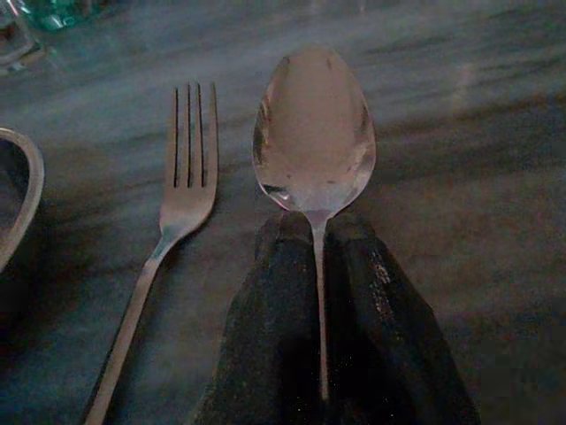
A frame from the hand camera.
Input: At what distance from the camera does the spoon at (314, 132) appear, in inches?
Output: about 4.9 in
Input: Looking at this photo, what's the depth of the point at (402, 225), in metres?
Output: about 0.098 m
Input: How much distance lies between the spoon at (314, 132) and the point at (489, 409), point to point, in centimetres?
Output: about 9.0 cm
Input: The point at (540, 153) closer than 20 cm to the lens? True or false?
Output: true
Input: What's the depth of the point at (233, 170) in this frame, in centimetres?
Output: about 12.3 cm
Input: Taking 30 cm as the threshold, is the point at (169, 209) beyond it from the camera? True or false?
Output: false
